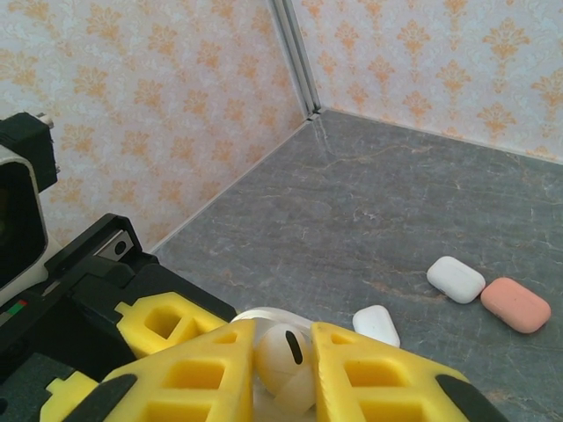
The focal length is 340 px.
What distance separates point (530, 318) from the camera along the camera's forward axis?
1.144 ft

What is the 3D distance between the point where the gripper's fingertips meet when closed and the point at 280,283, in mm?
417

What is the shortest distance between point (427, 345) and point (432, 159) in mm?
322

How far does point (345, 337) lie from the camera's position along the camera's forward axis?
80 mm

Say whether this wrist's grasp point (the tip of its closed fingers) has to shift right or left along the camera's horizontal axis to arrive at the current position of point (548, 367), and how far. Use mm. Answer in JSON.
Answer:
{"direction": "right", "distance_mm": 255}

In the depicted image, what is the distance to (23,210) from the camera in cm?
8.4

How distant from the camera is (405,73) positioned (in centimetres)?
61.6

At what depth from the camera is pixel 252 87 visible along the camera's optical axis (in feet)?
2.486

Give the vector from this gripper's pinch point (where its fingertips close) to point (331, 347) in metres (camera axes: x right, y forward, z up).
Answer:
(0.010, -0.019, 0.005)

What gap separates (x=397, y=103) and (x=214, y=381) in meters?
0.694

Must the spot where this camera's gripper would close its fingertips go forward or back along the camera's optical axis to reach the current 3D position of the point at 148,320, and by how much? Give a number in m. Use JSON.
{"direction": "forward", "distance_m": 0.018}

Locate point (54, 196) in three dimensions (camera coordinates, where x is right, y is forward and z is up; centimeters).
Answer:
(-39.4, 58.4, 2.0)

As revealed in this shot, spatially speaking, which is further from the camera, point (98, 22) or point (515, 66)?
point (98, 22)

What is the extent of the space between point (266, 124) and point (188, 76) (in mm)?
219

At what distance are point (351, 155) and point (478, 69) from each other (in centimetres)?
24.4

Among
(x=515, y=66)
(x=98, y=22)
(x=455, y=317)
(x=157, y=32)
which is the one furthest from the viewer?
(x=157, y=32)

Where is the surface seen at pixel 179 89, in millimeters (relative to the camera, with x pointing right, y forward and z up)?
(-202, 657, 228)

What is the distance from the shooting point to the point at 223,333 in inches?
3.19

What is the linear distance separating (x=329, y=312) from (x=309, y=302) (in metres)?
0.032

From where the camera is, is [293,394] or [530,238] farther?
[530,238]

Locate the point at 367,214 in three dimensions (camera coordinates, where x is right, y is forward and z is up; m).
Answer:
(0.129, 0.541, -0.011)

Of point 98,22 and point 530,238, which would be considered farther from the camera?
point 98,22

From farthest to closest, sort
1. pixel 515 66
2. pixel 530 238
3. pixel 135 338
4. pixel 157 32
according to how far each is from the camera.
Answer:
pixel 157 32
pixel 515 66
pixel 530 238
pixel 135 338

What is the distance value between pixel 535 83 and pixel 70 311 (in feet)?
1.931

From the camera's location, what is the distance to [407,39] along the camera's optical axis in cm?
57.1

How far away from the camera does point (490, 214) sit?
46.9 centimetres

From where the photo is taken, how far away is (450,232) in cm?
47.1
